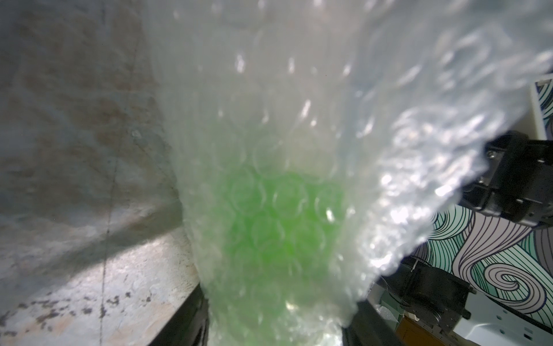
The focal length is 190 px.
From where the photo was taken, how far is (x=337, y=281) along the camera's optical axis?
0.271 ft

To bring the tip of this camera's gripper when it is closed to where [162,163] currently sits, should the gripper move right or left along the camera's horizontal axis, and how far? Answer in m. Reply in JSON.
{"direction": "left", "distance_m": 0.055}

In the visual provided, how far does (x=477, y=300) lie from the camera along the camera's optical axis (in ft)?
1.019

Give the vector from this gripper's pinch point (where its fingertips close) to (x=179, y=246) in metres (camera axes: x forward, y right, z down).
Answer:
(0.019, -0.055, -0.012)

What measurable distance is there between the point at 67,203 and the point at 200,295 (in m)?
0.064

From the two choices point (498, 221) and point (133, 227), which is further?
point (498, 221)

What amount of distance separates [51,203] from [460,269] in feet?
2.902

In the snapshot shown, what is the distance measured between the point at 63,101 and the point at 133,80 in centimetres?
2.4

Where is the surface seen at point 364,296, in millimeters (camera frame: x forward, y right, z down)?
(81, 38, 47)

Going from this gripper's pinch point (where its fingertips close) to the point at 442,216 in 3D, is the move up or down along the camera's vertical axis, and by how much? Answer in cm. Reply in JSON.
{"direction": "down", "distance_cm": 6.2}

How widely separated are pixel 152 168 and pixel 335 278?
9.7 centimetres

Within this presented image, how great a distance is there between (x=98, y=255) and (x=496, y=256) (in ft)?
2.730

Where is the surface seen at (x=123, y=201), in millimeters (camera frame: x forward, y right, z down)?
(90, -70, 11)

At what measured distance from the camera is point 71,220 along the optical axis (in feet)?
0.263

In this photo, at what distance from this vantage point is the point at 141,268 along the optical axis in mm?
104

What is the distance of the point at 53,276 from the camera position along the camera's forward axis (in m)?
0.082

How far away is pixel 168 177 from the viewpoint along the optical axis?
10.0 centimetres

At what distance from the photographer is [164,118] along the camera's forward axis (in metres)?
0.091

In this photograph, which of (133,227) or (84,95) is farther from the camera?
(133,227)

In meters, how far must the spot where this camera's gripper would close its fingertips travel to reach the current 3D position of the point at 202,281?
0.033

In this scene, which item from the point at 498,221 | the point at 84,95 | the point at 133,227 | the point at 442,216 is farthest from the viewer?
the point at 442,216

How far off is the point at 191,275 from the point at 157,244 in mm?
34

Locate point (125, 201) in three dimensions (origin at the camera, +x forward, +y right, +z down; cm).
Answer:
(9.1, -6.9, 1.1)

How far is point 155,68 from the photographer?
0.084 m

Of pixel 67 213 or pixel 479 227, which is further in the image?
pixel 479 227

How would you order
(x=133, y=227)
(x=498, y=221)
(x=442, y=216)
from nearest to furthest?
(x=133, y=227)
(x=498, y=221)
(x=442, y=216)

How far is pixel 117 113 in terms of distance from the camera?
0.263ft
